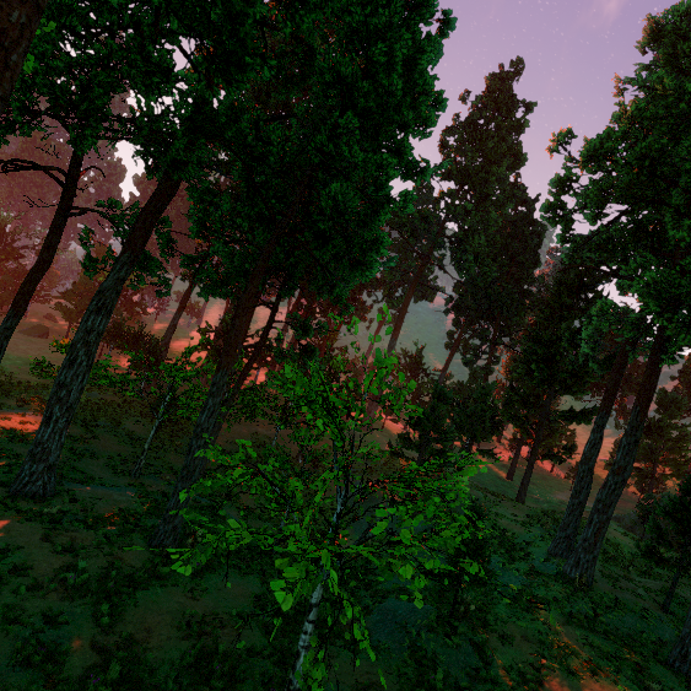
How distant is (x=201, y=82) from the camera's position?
905 centimetres

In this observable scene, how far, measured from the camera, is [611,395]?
20.2m

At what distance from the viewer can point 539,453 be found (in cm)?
4781

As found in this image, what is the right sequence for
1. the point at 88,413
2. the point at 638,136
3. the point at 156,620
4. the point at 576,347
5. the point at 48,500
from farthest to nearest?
1. the point at 576,347
2. the point at 88,413
3. the point at 638,136
4. the point at 48,500
5. the point at 156,620

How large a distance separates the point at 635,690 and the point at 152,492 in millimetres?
19349

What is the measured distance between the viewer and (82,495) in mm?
15696

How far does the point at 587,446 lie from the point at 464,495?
50.7 ft

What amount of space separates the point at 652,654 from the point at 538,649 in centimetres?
489

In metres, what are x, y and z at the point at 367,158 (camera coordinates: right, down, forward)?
(0.84, -6.74, 14.15)

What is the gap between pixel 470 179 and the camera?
133 ft

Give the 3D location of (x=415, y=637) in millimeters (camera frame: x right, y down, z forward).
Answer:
(2047, 8407, 11219)

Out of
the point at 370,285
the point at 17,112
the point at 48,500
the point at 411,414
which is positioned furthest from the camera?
the point at 370,285

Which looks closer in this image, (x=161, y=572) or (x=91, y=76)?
(x=161, y=572)

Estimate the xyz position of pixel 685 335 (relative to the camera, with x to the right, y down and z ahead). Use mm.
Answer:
(12622, -373, 13954)

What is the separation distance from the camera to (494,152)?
38.5 m

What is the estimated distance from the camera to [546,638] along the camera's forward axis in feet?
41.8

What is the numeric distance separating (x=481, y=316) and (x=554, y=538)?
1178 inches

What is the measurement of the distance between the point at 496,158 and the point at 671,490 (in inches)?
2064

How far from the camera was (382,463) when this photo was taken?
33217mm

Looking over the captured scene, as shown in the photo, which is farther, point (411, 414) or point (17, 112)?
point (17, 112)

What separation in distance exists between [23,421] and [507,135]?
159 ft

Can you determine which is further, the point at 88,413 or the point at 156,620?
the point at 88,413

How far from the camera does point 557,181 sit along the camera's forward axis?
19186 millimetres
